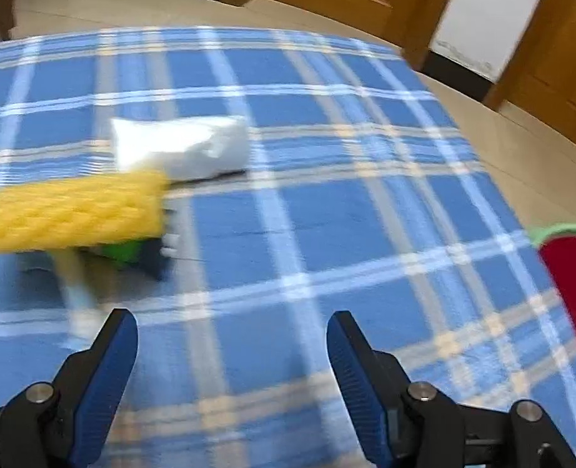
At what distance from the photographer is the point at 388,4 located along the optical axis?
1.568 metres

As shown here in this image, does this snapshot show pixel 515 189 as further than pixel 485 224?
Yes

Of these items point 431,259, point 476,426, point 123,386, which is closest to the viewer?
point 476,426

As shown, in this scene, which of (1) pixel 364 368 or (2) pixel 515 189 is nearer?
(1) pixel 364 368

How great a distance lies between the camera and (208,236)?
179 mm

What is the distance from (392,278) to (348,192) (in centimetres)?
5.7

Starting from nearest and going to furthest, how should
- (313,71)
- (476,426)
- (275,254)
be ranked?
(476,426)
(275,254)
(313,71)

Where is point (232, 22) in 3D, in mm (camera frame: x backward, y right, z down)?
(-1465, -219, -912)

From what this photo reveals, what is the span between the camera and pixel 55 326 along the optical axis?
135 millimetres

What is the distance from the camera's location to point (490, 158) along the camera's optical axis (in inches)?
52.22

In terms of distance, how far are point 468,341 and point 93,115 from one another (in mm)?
253

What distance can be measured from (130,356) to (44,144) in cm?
15.2

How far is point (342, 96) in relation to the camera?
0.910ft

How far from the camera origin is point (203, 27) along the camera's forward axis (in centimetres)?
29.9

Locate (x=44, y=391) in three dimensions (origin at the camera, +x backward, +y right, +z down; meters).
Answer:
(-0.067, -0.052, 0.036)

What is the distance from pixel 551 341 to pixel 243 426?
0.190 metres

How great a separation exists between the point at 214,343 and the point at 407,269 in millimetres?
107

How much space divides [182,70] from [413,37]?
5.228 feet

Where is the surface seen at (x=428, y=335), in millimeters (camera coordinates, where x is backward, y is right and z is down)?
(-176, 70, 50)

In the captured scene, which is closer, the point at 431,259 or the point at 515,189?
the point at 431,259

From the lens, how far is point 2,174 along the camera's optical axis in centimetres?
16.8

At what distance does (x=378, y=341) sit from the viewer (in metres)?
0.169

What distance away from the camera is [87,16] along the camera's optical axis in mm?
1312
